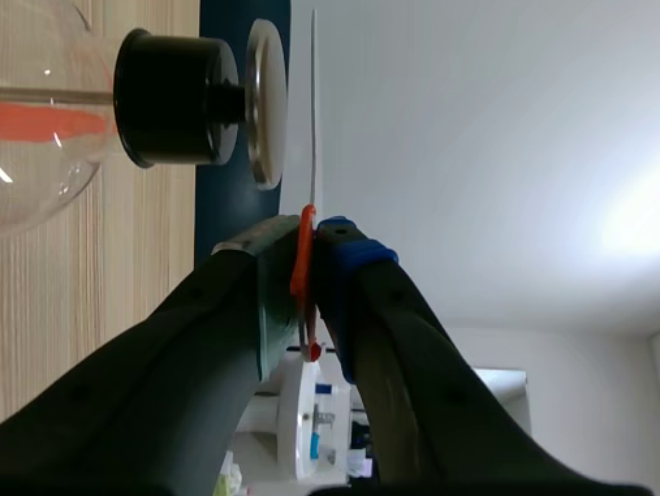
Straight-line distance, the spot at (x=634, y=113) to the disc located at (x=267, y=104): 137.0 centimeters.
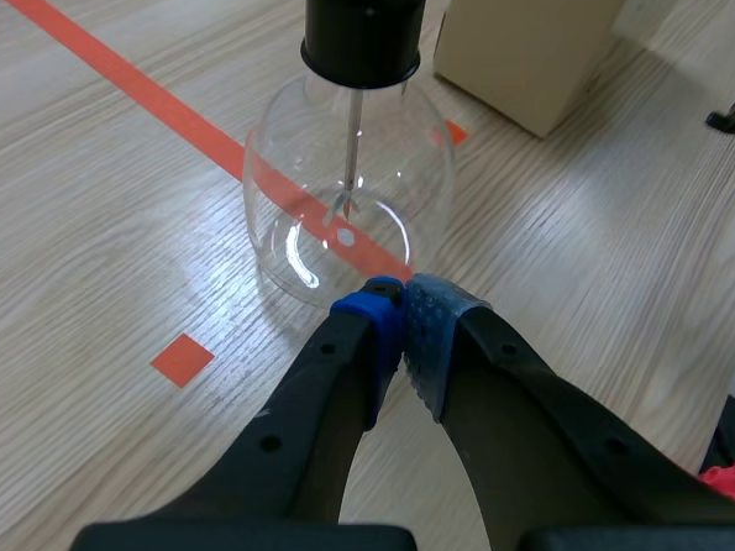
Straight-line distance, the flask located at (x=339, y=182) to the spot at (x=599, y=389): 16.1 centimeters.
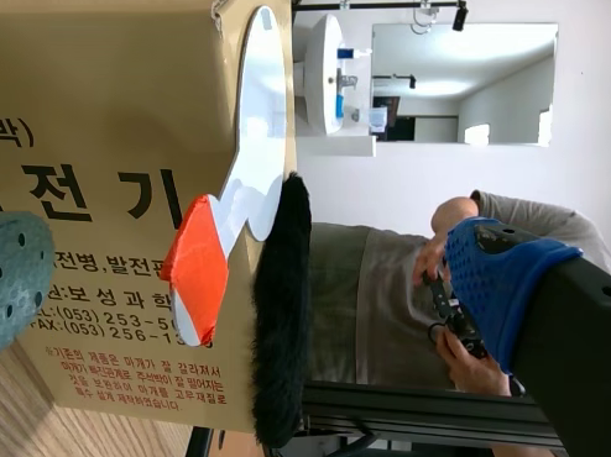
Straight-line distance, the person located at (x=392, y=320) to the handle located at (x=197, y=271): 97.1 centimeters.
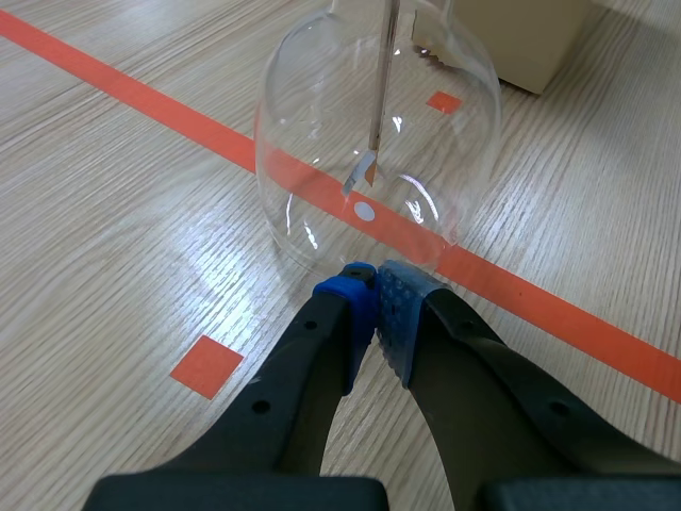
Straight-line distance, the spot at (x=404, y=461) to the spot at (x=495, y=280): 9.1 centimeters.
